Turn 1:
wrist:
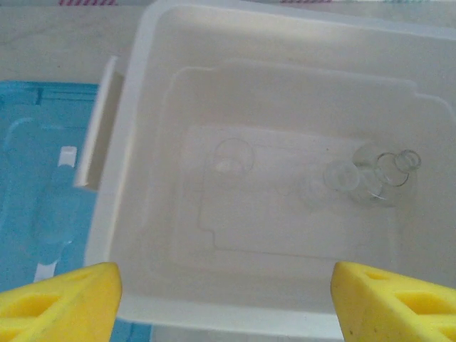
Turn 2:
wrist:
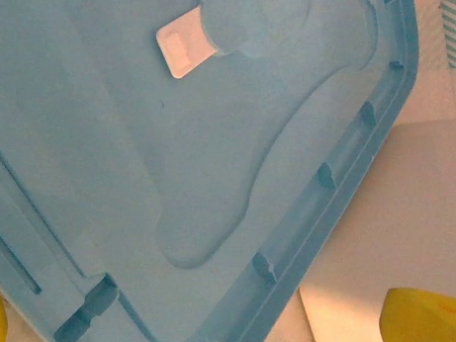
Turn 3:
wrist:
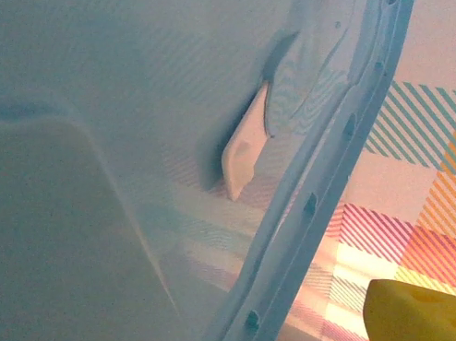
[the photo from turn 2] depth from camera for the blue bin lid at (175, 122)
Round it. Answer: The blue bin lid at (175, 122) is at a depth of 6 inches.
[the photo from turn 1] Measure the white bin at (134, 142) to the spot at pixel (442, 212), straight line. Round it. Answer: Between the white bin at (134, 142) and the spot at pixel (442, 212), the distance is 12 inches.
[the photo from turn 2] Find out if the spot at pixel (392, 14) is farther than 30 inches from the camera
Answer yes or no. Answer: no
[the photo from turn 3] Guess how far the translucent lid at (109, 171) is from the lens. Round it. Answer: The range from the camera to the translucent lid at (109, 171) is 4 inches.
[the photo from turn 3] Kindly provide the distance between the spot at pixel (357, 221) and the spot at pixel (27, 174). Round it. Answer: distance from the spot at pixel (357, 221) to the spot at pixel (27, 174) is roughly 17 inches
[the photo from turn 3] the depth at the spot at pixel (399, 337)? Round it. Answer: The camera is separated from the spot at pixel (399, 337) by 3 inches.
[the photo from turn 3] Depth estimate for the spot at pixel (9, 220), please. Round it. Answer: Looking through the camera, the spot at pixel (9, 220) is about 3 inches away.
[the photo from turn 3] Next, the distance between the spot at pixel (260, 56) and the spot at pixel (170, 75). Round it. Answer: The direct distance between the spot at pixel (260, 56) and the spot at pixel (170, 75) works out to 2 inches.
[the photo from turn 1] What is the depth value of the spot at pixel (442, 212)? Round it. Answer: From where the picture was taken, the spot at pixel (442, 212) is about 11 inches away.
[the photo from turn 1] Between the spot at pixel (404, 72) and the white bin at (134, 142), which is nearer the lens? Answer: Looking at the white bin at (134, 142) and the spot at pixel (404, 72), what sits nearer the lens is the white bin at (134, 142).
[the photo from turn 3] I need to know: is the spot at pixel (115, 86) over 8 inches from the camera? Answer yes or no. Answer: no
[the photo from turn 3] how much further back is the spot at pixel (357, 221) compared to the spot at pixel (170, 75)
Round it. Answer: Depth-wise, the spot at pixel (357, 221) exceeds the spot at pixel (170, 75) by 14 inches.
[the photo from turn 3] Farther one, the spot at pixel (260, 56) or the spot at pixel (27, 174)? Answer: For the spot at pixel (260, 56) versus the spot at pixel (27, 174), the deeper object is the spot at pixel (260, 56).
